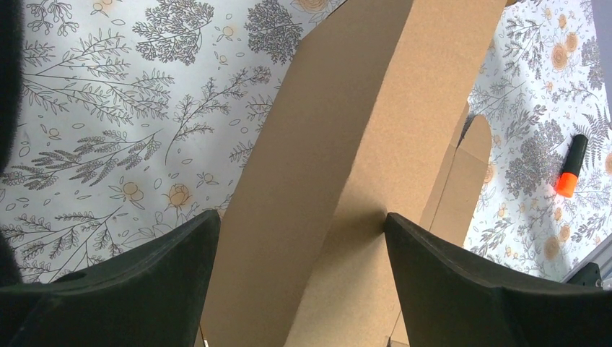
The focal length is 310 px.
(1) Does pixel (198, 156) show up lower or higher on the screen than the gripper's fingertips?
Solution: higher
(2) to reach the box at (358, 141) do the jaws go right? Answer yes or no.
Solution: yes
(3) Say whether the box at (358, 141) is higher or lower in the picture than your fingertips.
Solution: higher
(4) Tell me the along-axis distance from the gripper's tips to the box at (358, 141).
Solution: approx. 2.4 cm
